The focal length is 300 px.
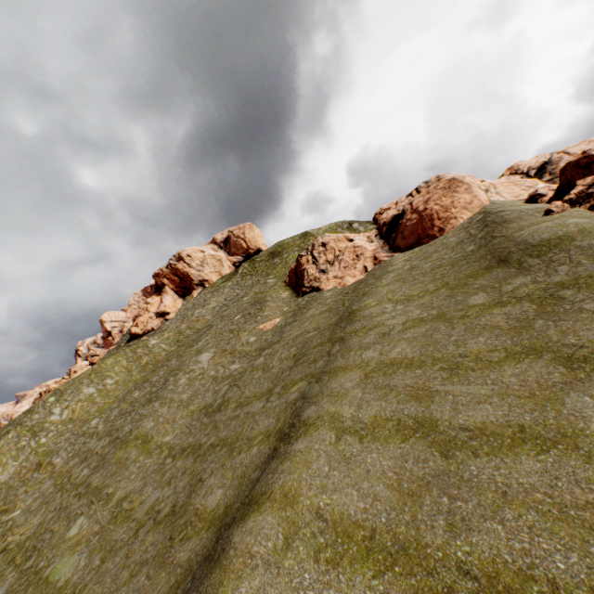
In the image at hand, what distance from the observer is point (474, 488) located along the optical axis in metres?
6.38

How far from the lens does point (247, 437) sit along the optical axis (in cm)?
1333

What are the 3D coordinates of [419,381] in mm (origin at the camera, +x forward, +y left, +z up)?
(10266, -4219, -2935)

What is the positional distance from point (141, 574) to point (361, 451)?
26.7ft

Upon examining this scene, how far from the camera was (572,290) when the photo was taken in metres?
10.5

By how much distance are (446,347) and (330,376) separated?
16.3ft

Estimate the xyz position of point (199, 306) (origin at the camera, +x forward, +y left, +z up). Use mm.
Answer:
(51500, 16979, -1690)

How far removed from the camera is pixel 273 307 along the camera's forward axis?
1345 inches

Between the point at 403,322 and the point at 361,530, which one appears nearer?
the point at 361,530

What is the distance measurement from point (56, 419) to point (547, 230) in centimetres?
3994

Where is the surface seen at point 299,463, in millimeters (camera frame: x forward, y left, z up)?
(8898, -70, -4991)

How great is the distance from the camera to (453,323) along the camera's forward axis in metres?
12.5

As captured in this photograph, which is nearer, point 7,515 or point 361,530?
point 361,530

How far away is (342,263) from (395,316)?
18.6 metres

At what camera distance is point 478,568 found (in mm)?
5195

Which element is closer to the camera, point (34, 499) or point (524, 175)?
point (34, 499)

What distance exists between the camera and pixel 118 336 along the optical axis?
227ft

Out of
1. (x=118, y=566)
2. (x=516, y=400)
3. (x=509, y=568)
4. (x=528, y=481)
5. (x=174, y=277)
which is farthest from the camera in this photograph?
(x=174, y=277)

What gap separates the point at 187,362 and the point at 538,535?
28164 mm

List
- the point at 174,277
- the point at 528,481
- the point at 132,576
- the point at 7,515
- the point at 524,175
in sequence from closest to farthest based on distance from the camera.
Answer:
the point at 528,481 < the point at 132,576 < the point at 7,515 < the point at 524,175 < the point at 174,277

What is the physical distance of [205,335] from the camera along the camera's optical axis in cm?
3478

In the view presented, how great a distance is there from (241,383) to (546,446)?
16.7 meters

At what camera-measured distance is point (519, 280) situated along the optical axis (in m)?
12.6
